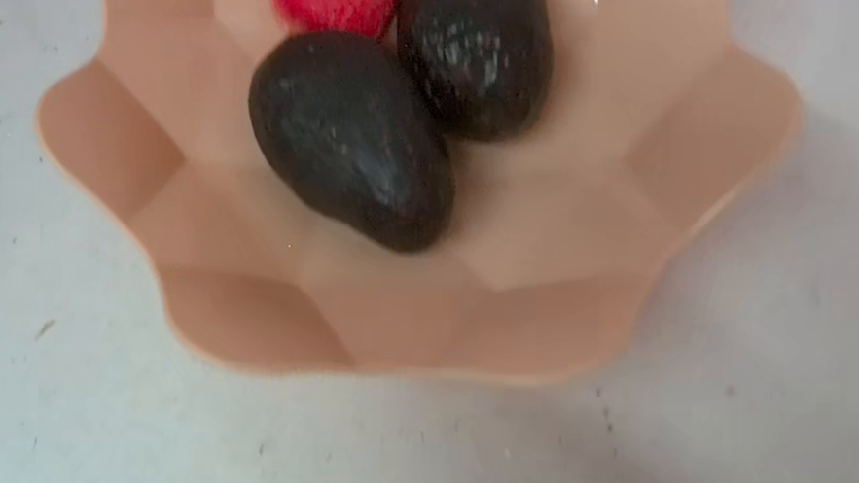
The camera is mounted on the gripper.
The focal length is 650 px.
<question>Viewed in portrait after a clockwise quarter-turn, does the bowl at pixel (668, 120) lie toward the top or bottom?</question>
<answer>bottom</answer>
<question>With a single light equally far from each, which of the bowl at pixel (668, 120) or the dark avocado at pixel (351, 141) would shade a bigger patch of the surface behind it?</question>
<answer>the bowl</answer>
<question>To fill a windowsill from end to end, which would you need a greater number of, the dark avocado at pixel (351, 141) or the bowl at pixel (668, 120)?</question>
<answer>the dark avocado</answer>
